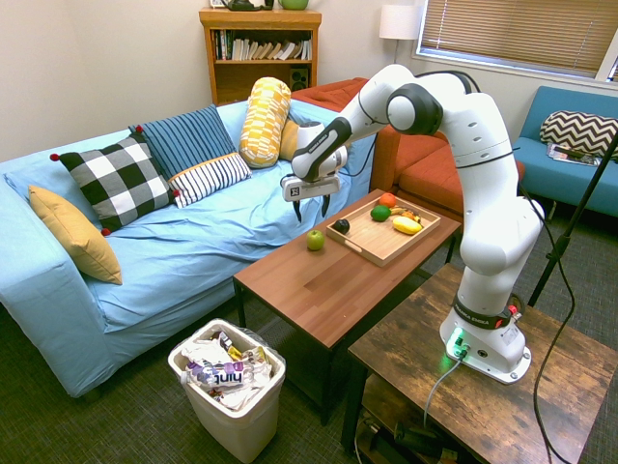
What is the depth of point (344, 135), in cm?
96.7
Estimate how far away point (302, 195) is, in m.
1.293
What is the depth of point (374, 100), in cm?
89.6
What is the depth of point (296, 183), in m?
1.259
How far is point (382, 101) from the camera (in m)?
0.887
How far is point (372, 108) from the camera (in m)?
0.912
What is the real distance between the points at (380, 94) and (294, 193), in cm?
49.0
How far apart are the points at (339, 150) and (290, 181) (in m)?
0.207
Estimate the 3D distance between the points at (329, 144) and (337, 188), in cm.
33.1
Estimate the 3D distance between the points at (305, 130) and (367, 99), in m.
0.288
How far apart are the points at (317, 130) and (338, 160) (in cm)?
11.3
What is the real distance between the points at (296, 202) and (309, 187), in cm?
6.9
